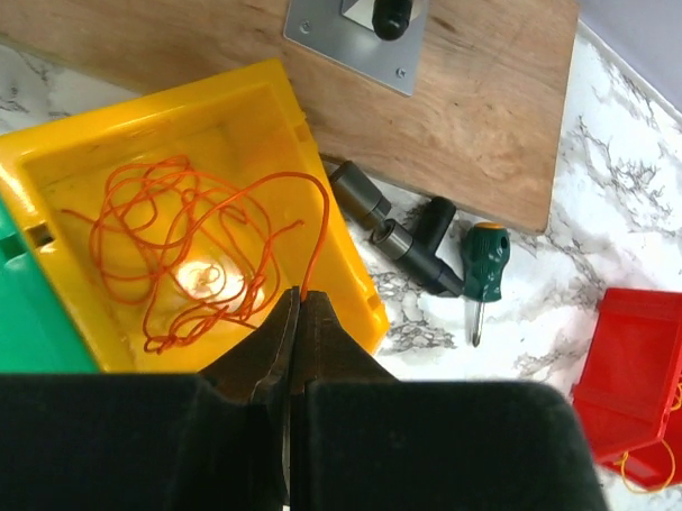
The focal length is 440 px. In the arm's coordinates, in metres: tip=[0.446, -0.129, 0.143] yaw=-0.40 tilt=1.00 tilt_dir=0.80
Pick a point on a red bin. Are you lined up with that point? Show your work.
Red bin: at (626, 399)
Where the gripper would land if lowered vertically: (211, 285)
Gap right in the picture ≈ 0.350 m
Gap up in the picture ≈ -0.108 m
Picture right, in the arm's axes = (cos(yaw), sin(yaw)) = (cos(-0.40), sin(-0.40)) = (0.921, -0.389)
Picture up, in the arm's axes = (-sin(yaw), cos(yaw)) = (0.389, 0.921)
Move = gap right × picture right + gap up × picture up = 0.350 × (0.921, -0.389) + (-0.108) × (0.389, 0.921) = (0.280, -0.236) m
New position = tip + move = (0.446, -0.129) + (0.280, -0.236) = (0.726, -0.365) m
Length of the move = √(0.280² + (-0.236)²) = 0.366 m
Lined up (within 0.02 m)? 0.366 ≥ 0.02, so no
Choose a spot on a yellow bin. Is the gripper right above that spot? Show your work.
Yellow bin: at (241, 129)
Where the gripper would land if lowered vertically: (211, 285)
Gap right in the picture ≈ 0.007 m
Gap up in the picture ≈ 0.083 m
Picture right, in the arm's axes = (cos(yaw), sin(yaw)) = (cos(-0.40), sin(-0.40)) = (0.921, -0.389)
Picture up, in the arm's axes = (-sin(yaw), cos(yaw)) = (0.389, 0.921)
Move = gap right × picture right + gap up × picture up = 0.007 × (0.921, -0.389) + 0.083 × (0.389, 0.921) = (0.039, 0.074) m
New position = tip + move = (0.446, -0.129) + (0.039, 0.074) = (0.485, -0.055) m
Length of the move = √(0.039² + 0.074²) = 0.084 m
Lined up (within 0.02 m)? 0.084 ≥ 0.02, so no
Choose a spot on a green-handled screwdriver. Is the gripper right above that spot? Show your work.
Green-handled screwdriver: at (485, 244)
Where the gripper would land if lowered vertically: (211, 285)
Gap right in the picture ≈ 0.197 m
Gap up in the picture ≈ 0.026 m
Picture right, in the arm's axes = (cos(yaw), sin(yaw)) = (cos(-0.40), sin(-0.40)) = (0.921, -0.389)
Picture up, in the arm's axes = (-sin(yaw), cos(yaw)) = (0.389, 0.921)
Move = gap right × picture right + gap up × picture up = 0.197 × (0.921, -0.389) + 0.026 × (0.389, 0.921) = (0.192, -0.053) m
New position = tip + move = (0.446, -0.129) + (0.192, -0.053) = (0.638, -0.182) m
Length of the move = √(0.192² + (-0.053)²) = 0.199 m
Lined up (within 0.02 m)? 0.199 ≥ 0.02, so no
